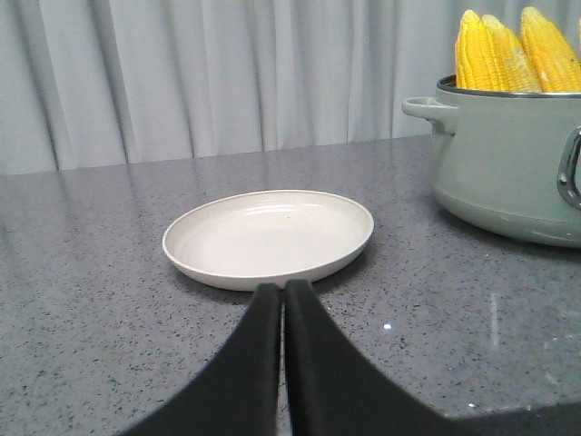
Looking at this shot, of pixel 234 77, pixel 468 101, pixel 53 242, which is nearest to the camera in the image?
pixel 468 101

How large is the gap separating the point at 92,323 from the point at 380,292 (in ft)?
0.73

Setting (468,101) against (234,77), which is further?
(234,77)

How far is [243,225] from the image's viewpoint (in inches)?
18.77

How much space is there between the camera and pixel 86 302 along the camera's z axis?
37.9cm

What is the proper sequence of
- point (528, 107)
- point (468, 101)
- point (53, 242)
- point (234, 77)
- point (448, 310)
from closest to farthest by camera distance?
point (448, 310), point (528, 107), point (468, 101), point (53, 242), point (234, 77)

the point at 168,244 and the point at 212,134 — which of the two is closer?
the point at 168,244

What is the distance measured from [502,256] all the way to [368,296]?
0.13 meters

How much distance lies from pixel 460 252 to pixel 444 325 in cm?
11.2

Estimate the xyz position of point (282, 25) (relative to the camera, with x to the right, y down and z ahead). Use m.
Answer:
(0.005, -0.291, 0.760)

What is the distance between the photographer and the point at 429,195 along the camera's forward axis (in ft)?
1.78

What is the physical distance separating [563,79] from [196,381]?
0.52 m

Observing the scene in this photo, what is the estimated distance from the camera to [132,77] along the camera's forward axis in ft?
2.54

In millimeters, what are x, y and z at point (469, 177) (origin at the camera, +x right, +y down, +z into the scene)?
(167, -20, 401)

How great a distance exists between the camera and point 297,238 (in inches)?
17.51

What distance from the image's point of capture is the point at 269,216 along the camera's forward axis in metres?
0.49

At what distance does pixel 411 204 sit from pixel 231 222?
0.677ft

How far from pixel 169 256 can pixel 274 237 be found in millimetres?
113

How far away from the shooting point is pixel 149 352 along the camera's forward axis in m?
0.31

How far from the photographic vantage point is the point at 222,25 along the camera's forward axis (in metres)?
0.76

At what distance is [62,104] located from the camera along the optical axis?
0.78 meters

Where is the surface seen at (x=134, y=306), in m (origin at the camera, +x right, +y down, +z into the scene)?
(-0.116, 0.085, 0.365)

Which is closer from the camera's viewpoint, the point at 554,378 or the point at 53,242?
the point at 554,378
